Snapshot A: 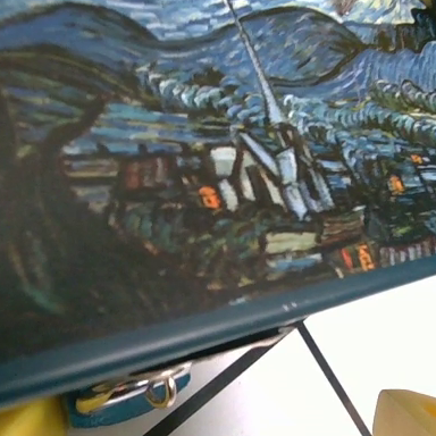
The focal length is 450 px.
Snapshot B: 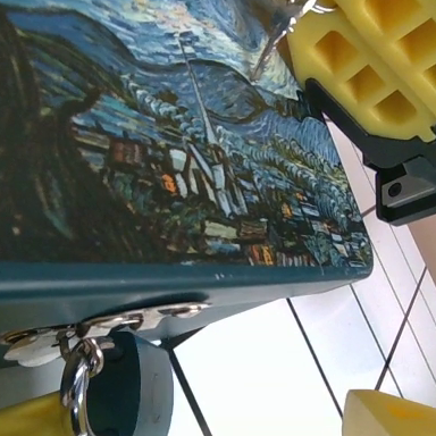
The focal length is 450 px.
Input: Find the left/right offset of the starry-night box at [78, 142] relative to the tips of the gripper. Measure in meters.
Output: From here, 0.017 metres left.
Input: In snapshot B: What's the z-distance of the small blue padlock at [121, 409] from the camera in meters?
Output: 0.091 metres or so.
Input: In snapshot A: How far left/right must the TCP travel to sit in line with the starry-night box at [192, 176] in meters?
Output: 0.003 metres left.
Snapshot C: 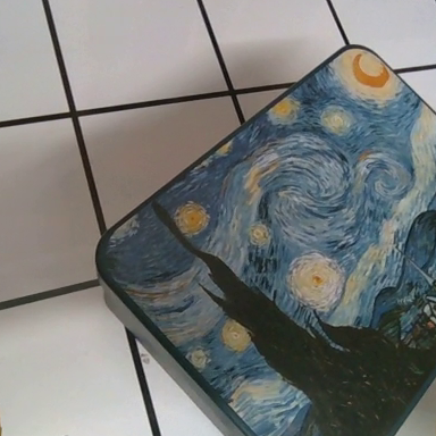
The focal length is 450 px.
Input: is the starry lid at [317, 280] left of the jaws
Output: no
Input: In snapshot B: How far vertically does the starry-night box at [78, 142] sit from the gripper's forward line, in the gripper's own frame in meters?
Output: A correction of 0.060 metres up.
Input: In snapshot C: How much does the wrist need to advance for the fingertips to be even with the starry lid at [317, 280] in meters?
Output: Looks like 0.084 metres.
